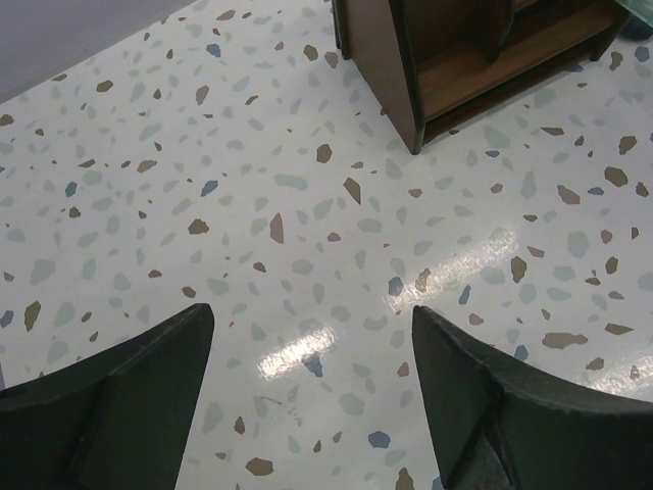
Q1. How far is the organizer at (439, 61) in front of your fingers, counting only the direction they point?
[A] 51 centimetres [B] 5 centimetres [C] 11 centimetres [D] 24 centimetres
A1. [D]

Q2. Horizontally speaking, is the organizer right of the tool tip?
[A] No [B] Yes
A2. [B]

